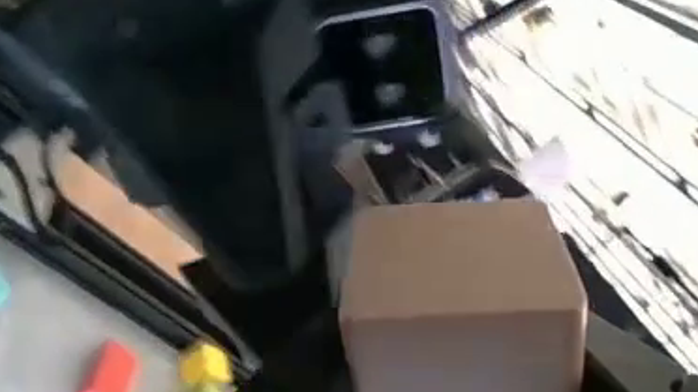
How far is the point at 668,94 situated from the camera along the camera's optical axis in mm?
3705

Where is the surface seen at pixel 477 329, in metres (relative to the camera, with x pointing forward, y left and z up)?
(0.075, -0.016, -0.017)

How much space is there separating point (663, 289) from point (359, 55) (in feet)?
13.686

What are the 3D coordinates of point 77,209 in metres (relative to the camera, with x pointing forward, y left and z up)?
(0.566, 0.246, -0.012)

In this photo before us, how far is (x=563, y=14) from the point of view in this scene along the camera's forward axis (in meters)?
4.190

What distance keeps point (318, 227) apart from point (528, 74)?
461.7 centimetres

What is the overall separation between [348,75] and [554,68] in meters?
4.548

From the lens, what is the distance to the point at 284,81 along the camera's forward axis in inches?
6.07

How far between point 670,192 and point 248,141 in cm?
426.4

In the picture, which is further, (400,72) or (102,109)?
(400,72)

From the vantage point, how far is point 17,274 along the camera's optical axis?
1.549 feet

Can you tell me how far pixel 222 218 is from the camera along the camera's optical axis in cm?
12.8

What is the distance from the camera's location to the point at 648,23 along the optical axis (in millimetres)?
3590

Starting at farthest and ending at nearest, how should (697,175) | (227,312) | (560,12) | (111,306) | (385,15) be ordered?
1. (560,12)
2. (697,175)
3. (111,306)
4. (385,15)
5. (227,312)

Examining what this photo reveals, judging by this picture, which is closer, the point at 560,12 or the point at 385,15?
the point at 385,15

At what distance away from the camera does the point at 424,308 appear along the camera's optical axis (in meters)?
0.075

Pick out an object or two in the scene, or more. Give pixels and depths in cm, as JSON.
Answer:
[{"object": "tan cube block", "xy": [458, 338], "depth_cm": 7.5}]

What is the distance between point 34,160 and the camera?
52.7 centimetres
